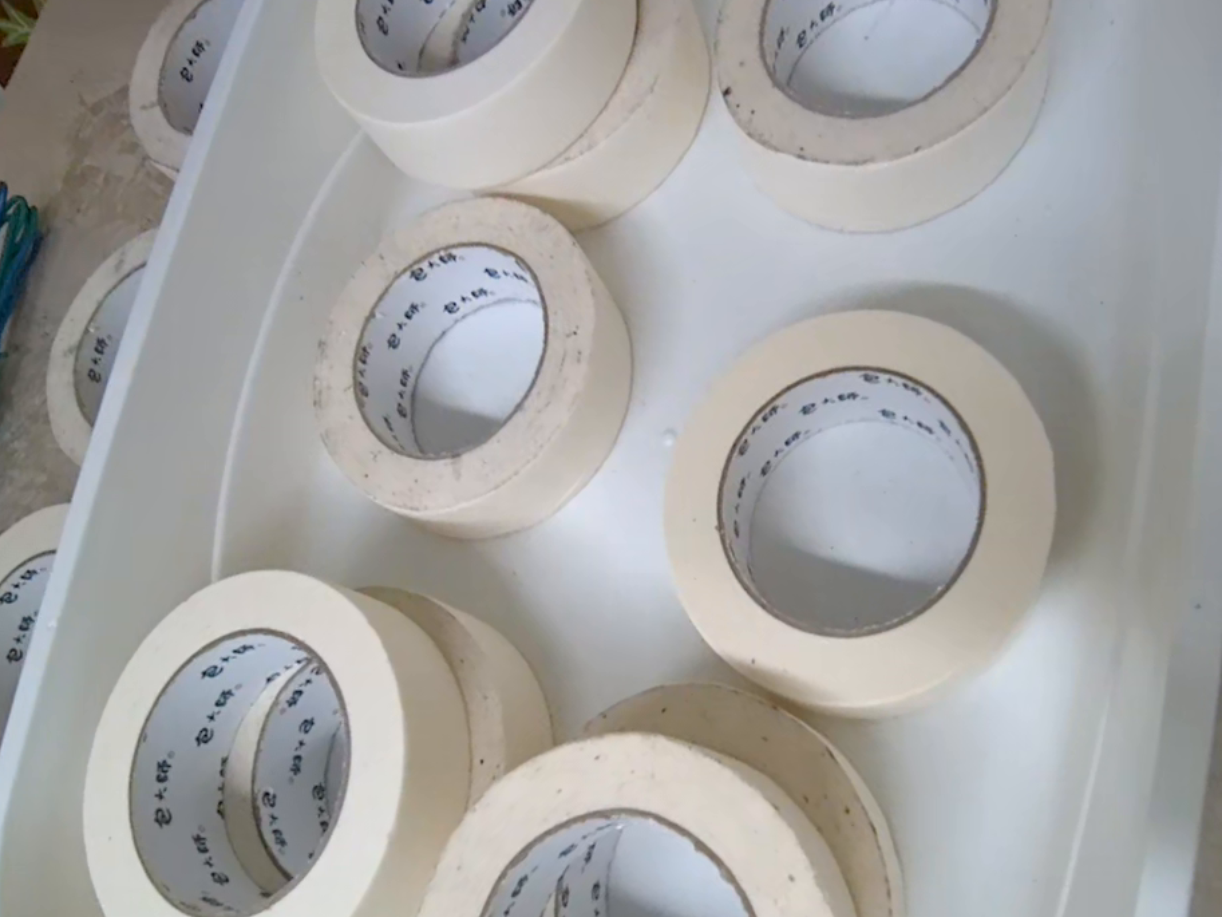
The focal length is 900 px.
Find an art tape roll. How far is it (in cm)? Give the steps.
Position in the image: (881, 130)
Edge pixels: (716, 48), (1043, 48)
Size in pixels = 1043 − 716 = 327 px
Actual size ≈ 11.0 cm
Depth = focal length × actual size / size in pixels = 900 × 11.0 / 327 = 30.3 cm
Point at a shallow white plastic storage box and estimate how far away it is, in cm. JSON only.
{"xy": [1041, 783], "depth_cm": 26.5}
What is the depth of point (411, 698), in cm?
26.5
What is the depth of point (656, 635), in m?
0.320
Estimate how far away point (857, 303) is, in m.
0.327
